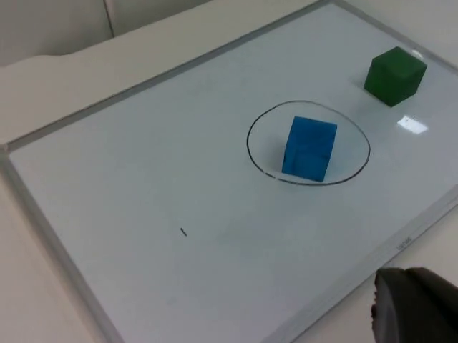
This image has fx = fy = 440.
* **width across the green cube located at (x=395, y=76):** 7.3 centimetres.
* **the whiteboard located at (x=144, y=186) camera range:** 49.8 centimetres.
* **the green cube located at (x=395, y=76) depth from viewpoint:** 55.0 centimetres.
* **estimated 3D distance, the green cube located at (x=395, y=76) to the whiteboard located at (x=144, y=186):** 33.6 centimetres.
